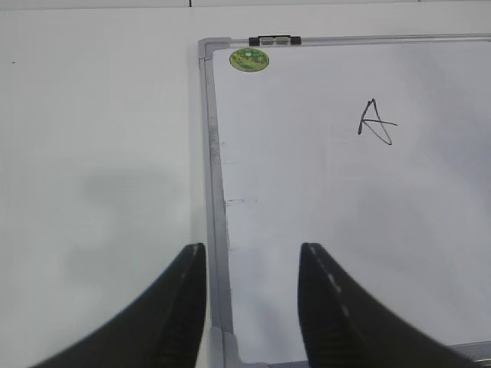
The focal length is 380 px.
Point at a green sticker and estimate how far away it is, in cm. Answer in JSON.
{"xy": [246, 59], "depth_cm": 53.2}
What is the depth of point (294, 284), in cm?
32.4
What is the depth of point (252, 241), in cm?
35.0
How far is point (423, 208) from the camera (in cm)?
37.7
